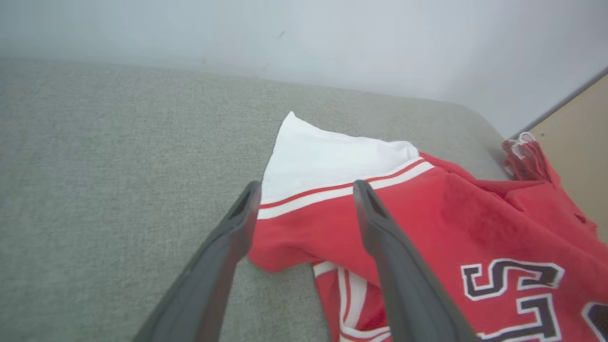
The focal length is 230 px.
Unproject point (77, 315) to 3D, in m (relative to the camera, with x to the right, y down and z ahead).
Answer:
(-0.108, 0.063, 0.101)

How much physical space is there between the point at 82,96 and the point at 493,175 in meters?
0.480

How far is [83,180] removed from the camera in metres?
0.134

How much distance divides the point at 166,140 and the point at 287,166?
96 mm

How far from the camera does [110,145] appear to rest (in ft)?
0.503

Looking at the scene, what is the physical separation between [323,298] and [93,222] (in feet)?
0.465

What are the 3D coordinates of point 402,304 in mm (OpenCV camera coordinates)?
(26, 33, 60)

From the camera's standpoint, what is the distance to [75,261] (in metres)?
0.111

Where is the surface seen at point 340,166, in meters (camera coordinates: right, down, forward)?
(0.033, -0.015, 0.213)

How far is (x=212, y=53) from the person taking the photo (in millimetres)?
364

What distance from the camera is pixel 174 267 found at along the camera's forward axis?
4.97 inches

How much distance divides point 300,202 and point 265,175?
36 millimetres

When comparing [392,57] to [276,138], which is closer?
[276,138]

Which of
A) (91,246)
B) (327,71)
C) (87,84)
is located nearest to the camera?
(91,246)

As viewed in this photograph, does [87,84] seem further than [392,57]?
No

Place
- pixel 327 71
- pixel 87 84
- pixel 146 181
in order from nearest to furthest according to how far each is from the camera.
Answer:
pixel 146 181, pixel 87 84, pixel 327 71

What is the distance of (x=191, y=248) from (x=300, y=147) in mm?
127

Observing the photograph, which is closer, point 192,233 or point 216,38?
point 192,233

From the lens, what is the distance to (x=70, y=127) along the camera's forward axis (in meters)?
0.151

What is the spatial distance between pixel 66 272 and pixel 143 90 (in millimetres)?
158

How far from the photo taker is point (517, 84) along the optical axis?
68.1cm

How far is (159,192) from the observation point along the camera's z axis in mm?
147

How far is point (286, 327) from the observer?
131mm
